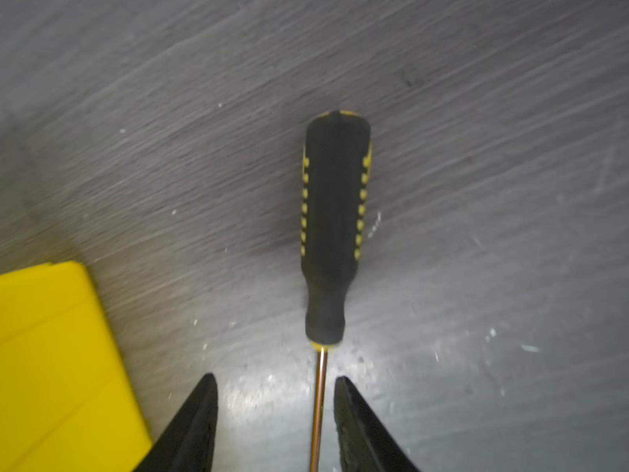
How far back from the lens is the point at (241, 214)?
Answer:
13.0 cm.
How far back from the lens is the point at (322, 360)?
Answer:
13.6 cm.
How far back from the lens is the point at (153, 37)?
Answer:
11.7 cm.
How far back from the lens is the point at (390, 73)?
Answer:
11.8 cm.
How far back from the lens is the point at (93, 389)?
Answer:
12.3 cm.
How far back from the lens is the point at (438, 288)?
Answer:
13.2 cm.
